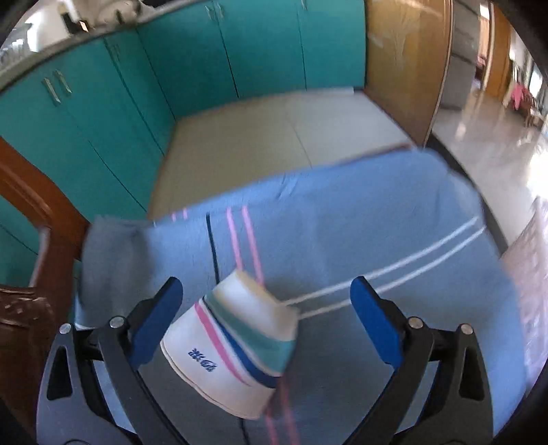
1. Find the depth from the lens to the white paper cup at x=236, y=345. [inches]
around 4.0 in
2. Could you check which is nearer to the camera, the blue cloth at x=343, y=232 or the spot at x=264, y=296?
the spot at x=264, y=296
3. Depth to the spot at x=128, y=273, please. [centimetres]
around 17.5 cm
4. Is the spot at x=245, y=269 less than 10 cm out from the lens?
no
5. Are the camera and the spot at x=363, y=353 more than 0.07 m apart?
yes
